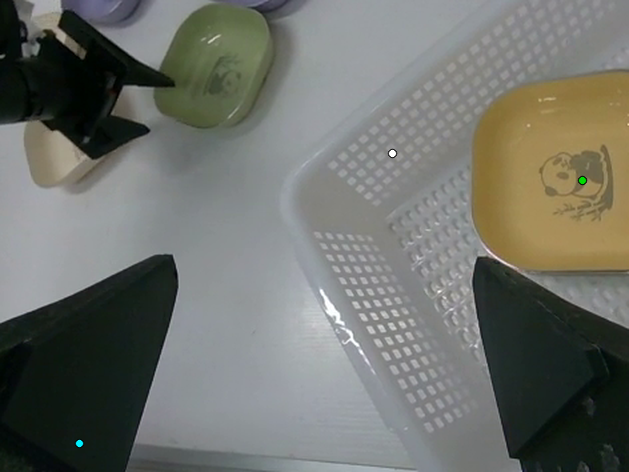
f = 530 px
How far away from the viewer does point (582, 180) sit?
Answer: The camera is 14.3 inches from point (582, 180).
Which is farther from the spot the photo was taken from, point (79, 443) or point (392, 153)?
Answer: It would be point (392, 153).
